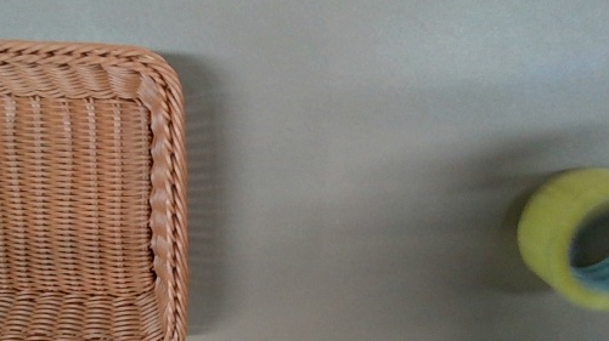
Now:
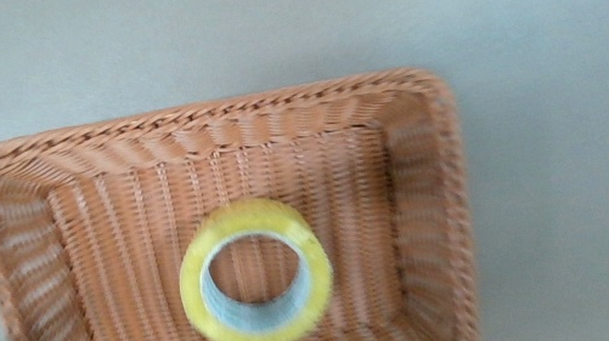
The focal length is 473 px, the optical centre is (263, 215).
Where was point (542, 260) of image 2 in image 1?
[299, 275]
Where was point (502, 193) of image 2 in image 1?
[266, 200]
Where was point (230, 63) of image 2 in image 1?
[8, 10]
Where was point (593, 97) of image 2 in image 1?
[371, 126]
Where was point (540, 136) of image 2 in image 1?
[311, 152]
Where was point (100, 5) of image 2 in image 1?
out of view
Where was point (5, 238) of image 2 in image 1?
out of view
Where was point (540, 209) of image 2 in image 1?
[303, 224]
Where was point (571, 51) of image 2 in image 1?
[354, 75]
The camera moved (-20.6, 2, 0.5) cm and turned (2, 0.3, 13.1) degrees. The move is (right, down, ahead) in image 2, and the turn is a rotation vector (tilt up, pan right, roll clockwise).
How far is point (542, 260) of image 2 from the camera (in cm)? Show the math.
Same point in image 1: (299, 275)
Lens distortion: small
Without the rotation = (299, 275) rotated by (-2, -0.3, -13.1) degrees = (311, 282)
Shift in x = 311 - 542 = -231 px
Pixels from centre = 311 - 263 = 48 px
Depth = (focal length · move right - pixels from centre · move ahead) / shift = (473 · (-20.6) - 48 · 0.5) / (-231) = (-9743.8 - 24) / (-231) = -9767.8 / (-231) = 42.3 cm
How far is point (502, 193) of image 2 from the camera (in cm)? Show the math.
Same point in image 1: (266, 200)
Lens distortion: small
Without the rotation = (266, 200) rotated by (-2, -0.3, -13.1) degrees = (262, 216)
Shift in x = 262 - 502 = -240 px
Pixels from centre = 262 - 263 = -1 px
Depth = (focal length · move right - pixels from centre · move ahead) / shift = (473 · (-20.6) - (-1) · 0.5) / (-240) = (-9743.8 - (-0.5)) / (-240) = -9743.3 / (-240) = 40.6 cm
